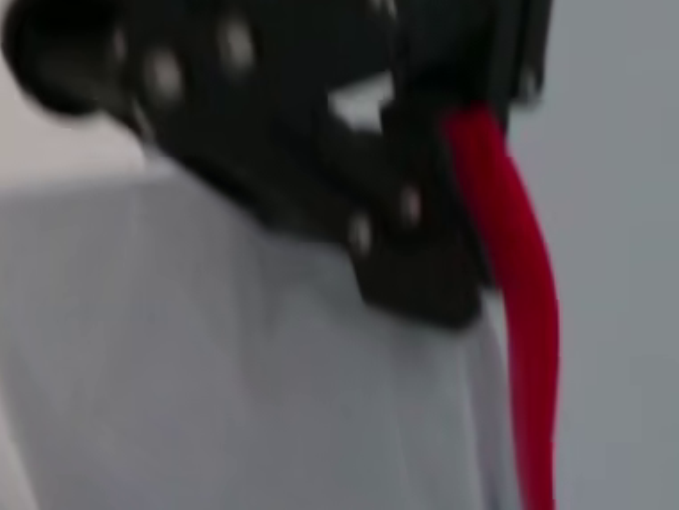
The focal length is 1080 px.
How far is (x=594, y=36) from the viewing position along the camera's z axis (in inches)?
13.79

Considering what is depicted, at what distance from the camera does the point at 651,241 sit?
355mm

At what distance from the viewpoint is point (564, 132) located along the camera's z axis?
1.139 ft

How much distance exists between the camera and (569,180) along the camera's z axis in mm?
348

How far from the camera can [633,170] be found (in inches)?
13.90

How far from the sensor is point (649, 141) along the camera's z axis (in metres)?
0.355

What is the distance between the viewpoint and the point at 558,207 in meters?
0.347

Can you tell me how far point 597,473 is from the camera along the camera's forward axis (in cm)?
35.7

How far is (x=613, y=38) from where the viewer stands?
353mm

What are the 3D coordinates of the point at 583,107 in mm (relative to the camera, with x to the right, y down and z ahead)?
(77, -47, 349)
